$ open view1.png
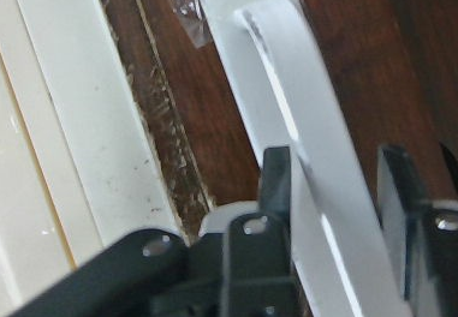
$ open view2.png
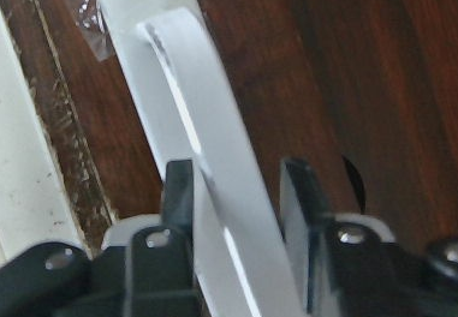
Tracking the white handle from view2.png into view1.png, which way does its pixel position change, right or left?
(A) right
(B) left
A
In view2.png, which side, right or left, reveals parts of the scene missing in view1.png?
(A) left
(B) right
B
